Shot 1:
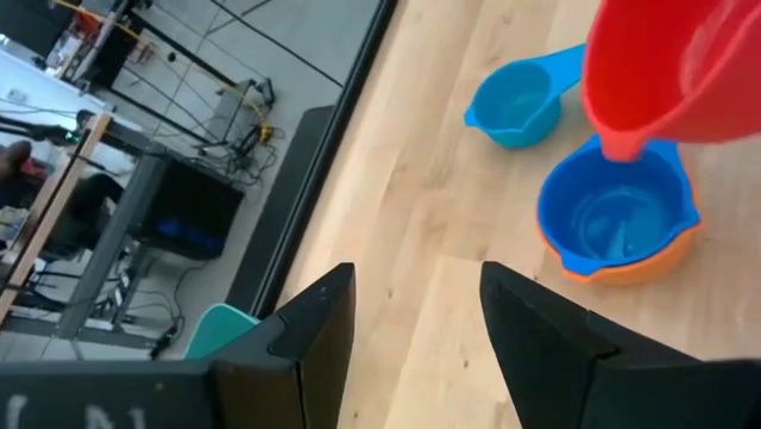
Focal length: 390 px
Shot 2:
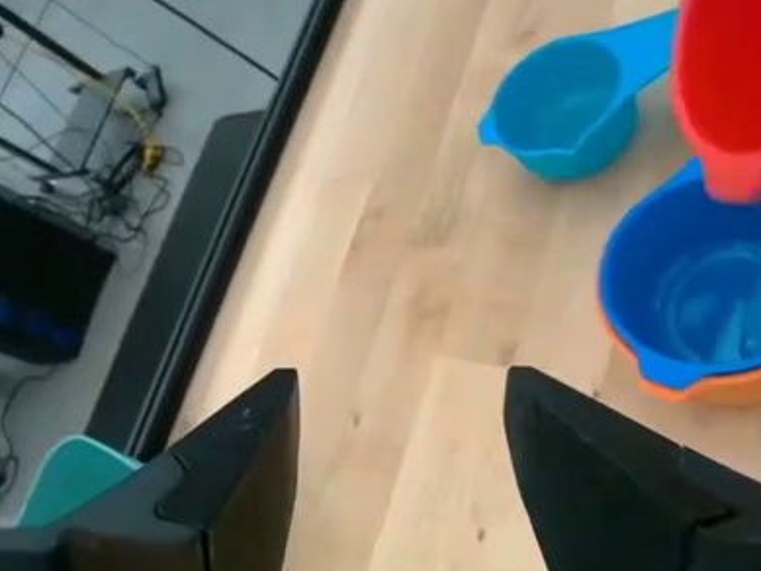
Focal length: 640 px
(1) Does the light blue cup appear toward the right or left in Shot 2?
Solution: Right
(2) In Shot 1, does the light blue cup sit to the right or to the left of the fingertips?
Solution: Right
